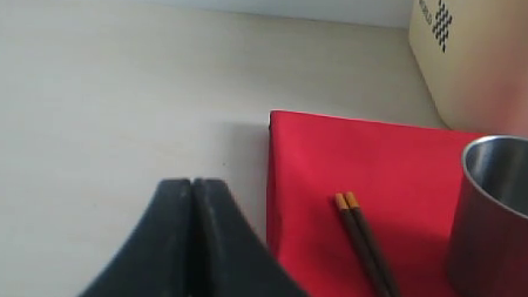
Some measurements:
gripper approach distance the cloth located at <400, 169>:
25.0 cm
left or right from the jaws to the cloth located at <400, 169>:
right
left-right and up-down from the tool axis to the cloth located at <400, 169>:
14.3 cm to the right, 13.6 cm down
